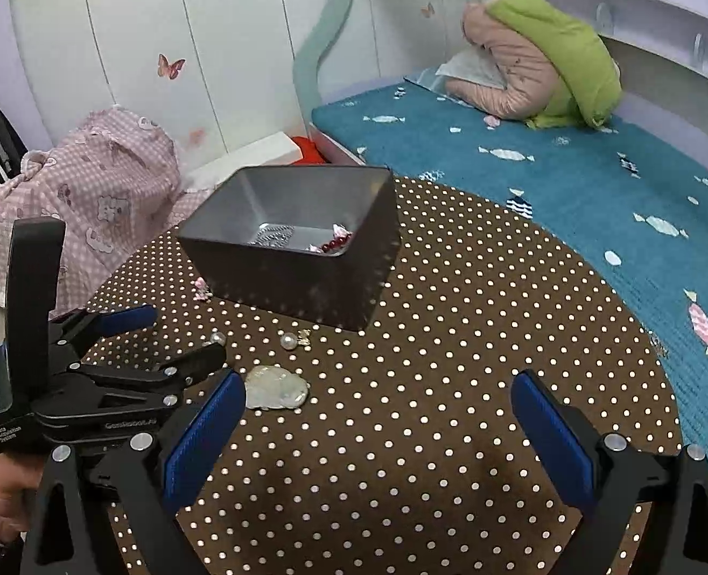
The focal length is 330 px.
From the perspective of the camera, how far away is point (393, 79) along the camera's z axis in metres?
1.40

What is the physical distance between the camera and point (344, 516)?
0.14 metres

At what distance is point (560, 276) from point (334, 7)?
4.866ft

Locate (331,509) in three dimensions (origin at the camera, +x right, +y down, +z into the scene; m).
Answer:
(-0.014, 0.115, 0.145)

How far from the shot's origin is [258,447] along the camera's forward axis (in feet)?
0.57

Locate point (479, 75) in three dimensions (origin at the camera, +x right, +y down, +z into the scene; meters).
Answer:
(0.478, -0.829, 1.037)

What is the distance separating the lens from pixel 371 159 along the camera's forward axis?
3.164 ft

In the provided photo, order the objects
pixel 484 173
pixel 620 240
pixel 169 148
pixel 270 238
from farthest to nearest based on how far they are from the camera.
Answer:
1. pixel 169 148
2. pixel 484 173
3. pixel 620 240
4. pixel 270 238

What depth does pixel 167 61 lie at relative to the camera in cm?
95.2

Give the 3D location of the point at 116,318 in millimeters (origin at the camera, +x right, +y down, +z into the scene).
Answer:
(-185, 25, 209)

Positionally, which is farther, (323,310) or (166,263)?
(166,263)

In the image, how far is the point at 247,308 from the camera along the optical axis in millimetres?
251

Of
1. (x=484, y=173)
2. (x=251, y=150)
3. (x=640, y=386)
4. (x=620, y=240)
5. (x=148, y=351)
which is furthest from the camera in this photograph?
(x=251, y=150)

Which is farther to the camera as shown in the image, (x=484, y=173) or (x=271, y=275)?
(x=484, y=173)

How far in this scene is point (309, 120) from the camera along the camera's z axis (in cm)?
137.3

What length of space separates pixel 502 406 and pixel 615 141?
124.9 cm

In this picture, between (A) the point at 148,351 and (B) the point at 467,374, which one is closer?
(B) the point at 467,374

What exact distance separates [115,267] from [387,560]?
2.835 ft

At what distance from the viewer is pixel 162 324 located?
0.26 metres

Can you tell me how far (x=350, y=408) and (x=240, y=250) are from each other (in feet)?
0.38

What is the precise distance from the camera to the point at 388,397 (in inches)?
7.21

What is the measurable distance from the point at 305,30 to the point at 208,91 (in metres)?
0.49

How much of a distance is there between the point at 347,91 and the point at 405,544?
162.2 centimetres
